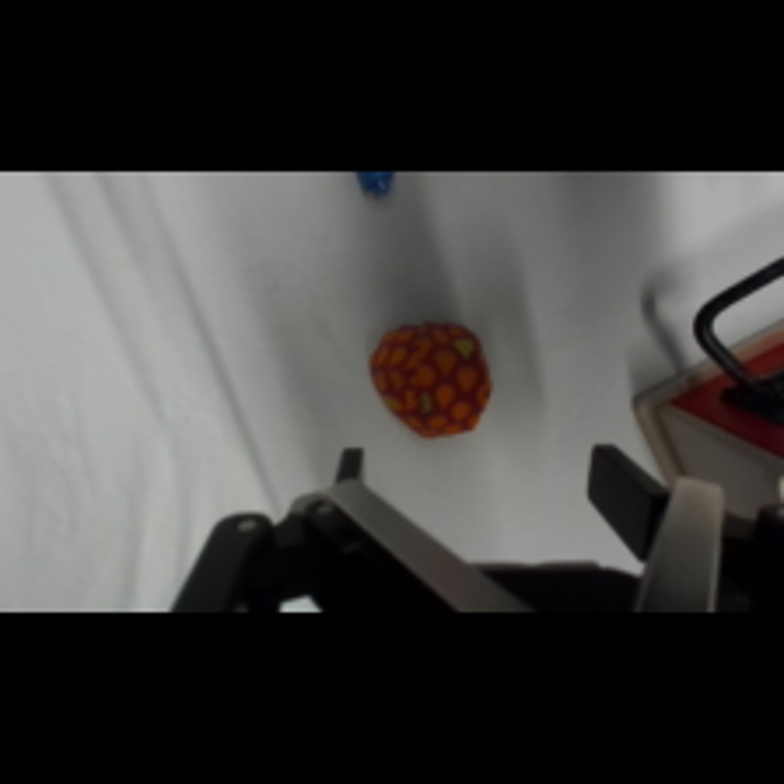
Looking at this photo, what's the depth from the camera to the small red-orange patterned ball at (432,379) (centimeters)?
21.3
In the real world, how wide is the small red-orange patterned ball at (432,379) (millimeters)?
62
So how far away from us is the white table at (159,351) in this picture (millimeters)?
258
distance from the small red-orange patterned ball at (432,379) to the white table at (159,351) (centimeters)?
17.0
